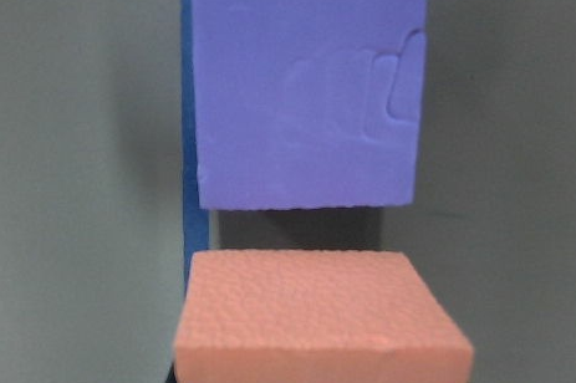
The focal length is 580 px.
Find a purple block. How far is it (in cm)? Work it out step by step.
Location: (310, 52)
Opposite edges: (195, 90), (422, 84)
Span in the image = sqrt((422 - 195)^2 + (90 - 84)^2) = 227 px
Real span: about 5.9 cm
Depth = focal length * real span / span in the image = 580 * 5.9 / 227 = 15.1 cm
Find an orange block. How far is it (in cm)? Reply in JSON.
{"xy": [324, 364], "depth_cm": 11.7}
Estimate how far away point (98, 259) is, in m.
0.23
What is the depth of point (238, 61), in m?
0.15
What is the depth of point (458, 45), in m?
0.21
